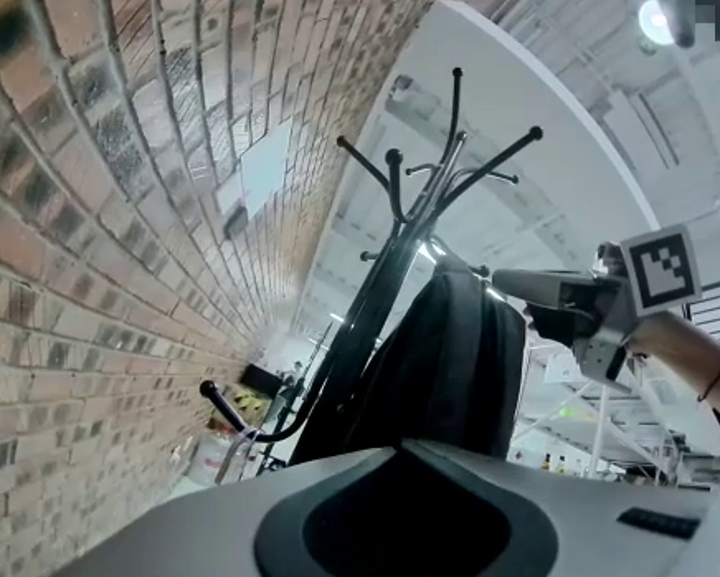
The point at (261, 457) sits 230.9 centimetres from the camera.
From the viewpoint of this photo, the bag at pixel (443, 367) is 16.4 centimetres away.
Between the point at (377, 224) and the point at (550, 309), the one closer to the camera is the point at (550, 309).
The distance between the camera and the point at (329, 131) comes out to 97.9 centimetres.
